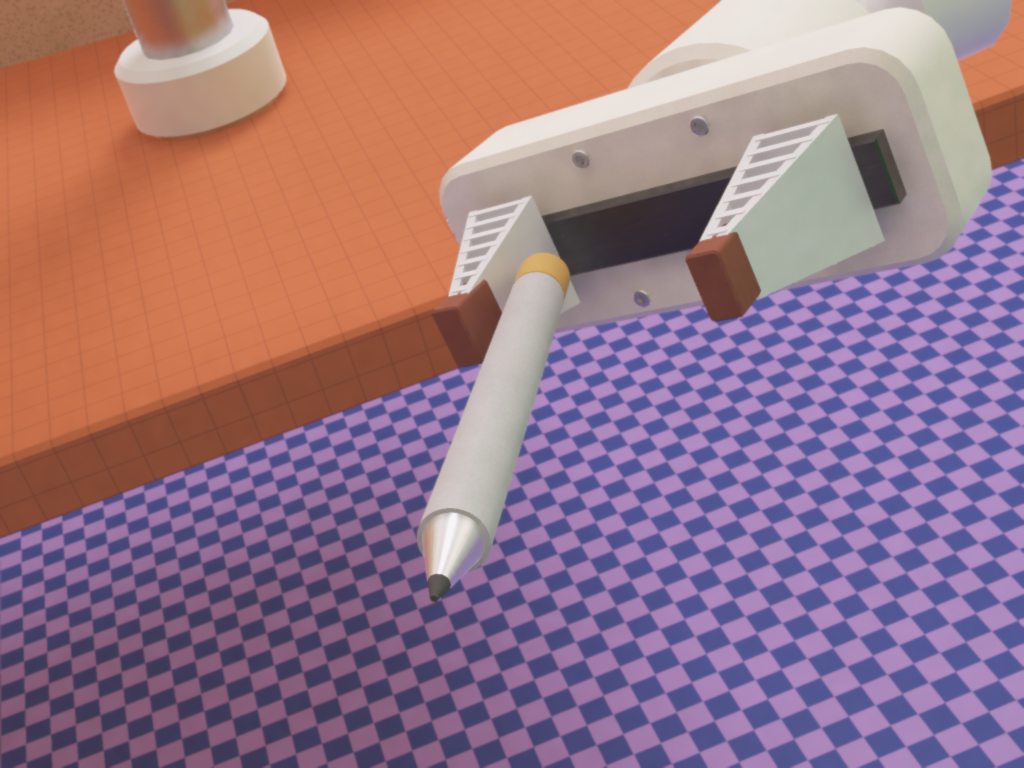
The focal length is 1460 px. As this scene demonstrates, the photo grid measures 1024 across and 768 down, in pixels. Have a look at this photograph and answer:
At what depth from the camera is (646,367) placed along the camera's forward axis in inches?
76.56

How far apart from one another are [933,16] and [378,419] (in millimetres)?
1587

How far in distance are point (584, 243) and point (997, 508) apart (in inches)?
52.20

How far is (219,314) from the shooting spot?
0.535 metres

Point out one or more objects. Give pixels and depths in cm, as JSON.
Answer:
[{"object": "marker", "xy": [492, 428], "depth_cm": 26.7}]

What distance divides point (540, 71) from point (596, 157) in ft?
1.001

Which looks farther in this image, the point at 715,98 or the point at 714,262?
the point at 715,98

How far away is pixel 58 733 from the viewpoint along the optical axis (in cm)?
163.1

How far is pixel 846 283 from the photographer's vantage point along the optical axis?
1997 mm

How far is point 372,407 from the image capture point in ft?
6.622

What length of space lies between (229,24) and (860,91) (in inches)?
17.11

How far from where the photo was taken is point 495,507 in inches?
9.77

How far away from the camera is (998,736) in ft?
4.391

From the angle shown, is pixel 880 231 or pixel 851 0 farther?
pixel 851 0

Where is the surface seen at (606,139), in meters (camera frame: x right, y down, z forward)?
(0.023, -0.059, 0.352)

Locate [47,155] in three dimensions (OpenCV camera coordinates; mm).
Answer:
(-224, -110, 705)

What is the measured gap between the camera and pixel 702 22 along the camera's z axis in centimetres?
38.4

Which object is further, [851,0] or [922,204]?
[851,0]
